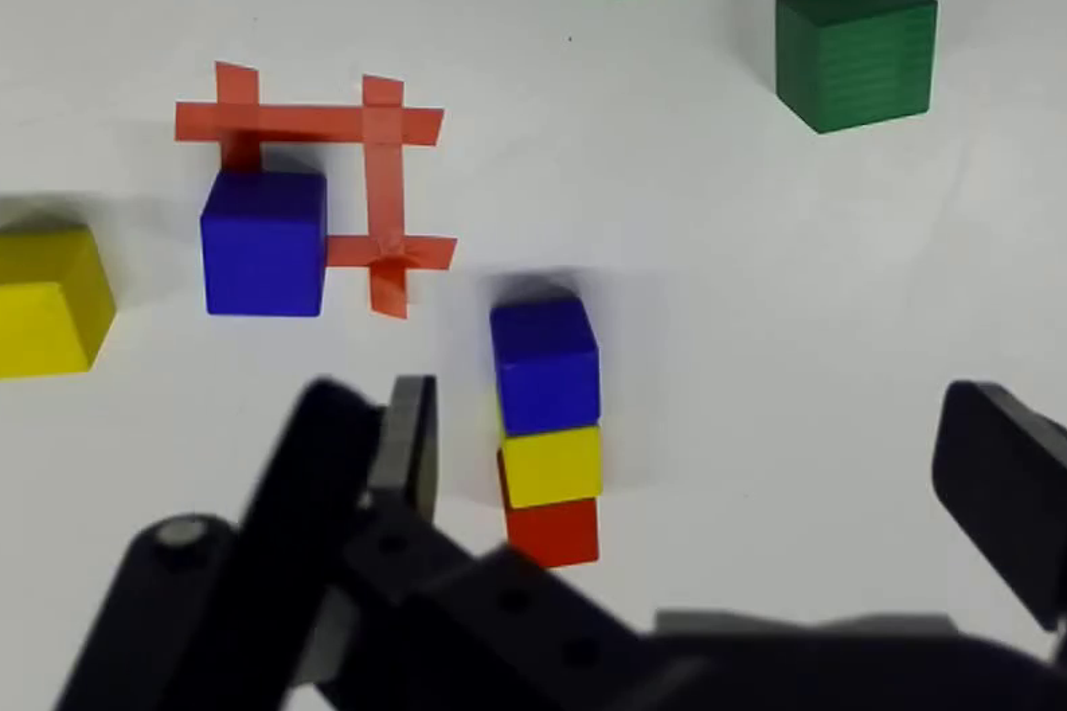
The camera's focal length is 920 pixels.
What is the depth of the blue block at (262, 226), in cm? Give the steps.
Physical size ≈ 6.5 cm
Opposite edges: (261, 315), (264, 173)
Apparent size = √((264 - 261)² + (315 - 173)²) = 142 px
Distance = focal length · physical size / apparent size = 920 · 6.5 / 142 = 42.1 cm
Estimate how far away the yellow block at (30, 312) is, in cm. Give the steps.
Physical size ≈ 6.6 cm
Opposite edges: (23, 232), (36, 376)
Apparent size = √((36 - 23)² + (376 - 232)²) = 145 px
Distance = focal length · physical size / apparent size = 920 · 6.6 / 145 = 41.9 cm
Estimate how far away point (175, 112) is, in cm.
41.0
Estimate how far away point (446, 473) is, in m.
0.540
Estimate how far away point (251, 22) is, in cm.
39.3
